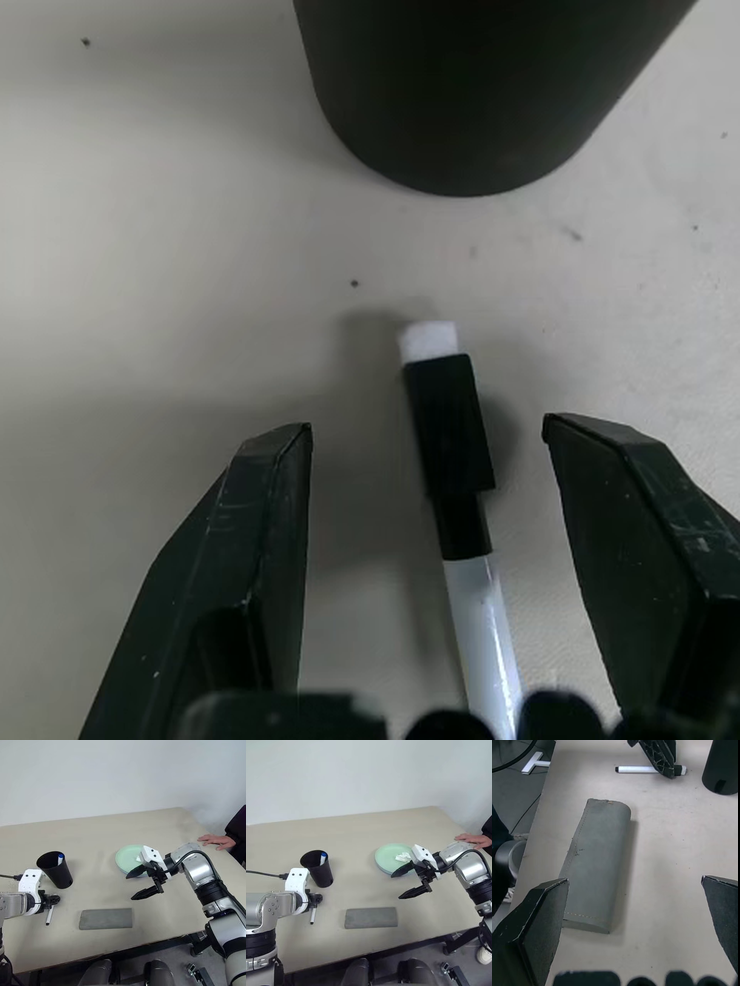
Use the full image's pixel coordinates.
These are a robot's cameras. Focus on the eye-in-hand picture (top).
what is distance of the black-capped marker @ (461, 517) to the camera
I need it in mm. 112mm
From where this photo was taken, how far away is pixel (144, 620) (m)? 0.062m
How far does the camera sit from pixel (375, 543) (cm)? 11.6cm
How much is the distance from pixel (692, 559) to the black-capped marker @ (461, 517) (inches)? 2.0in
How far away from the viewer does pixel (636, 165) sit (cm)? 13.3cm
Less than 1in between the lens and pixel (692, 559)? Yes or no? no
